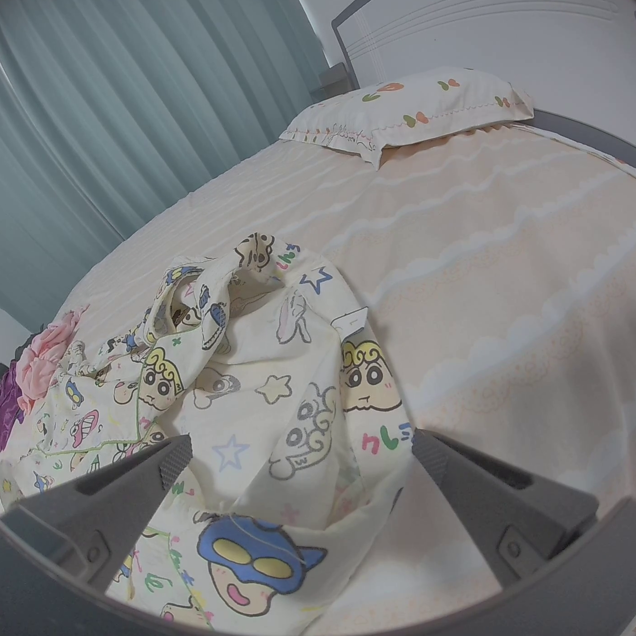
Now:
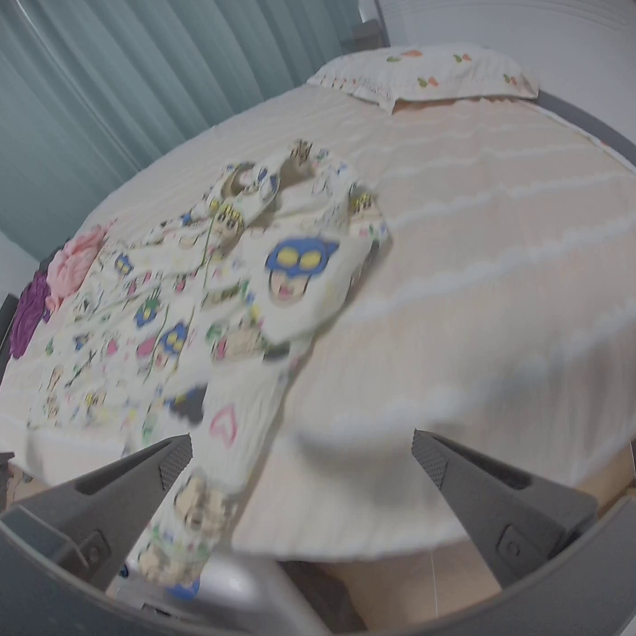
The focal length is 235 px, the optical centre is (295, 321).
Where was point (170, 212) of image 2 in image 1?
[123, 320]
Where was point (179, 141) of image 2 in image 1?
[158, 211]
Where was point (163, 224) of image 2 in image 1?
[111, 343]
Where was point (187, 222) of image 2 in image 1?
[131, 349]
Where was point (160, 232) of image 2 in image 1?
[106, 356]
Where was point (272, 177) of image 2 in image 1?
[215, 306]
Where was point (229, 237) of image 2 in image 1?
[166, 405]
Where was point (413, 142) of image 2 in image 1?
[420, 208]
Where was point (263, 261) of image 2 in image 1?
[190, 536]
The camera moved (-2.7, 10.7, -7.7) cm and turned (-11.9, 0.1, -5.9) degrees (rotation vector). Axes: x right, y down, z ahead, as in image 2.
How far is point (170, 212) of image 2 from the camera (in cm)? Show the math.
Same point in image 1: (123, 320)
Lens distortion: too large to triangulate
Estimated depth ≈ 40.1 cm
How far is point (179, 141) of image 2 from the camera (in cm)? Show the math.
Same point in image 1: (158, 211)
Lens distortion: too large to triangulate
Estimated depth ≈ 118.8 cm
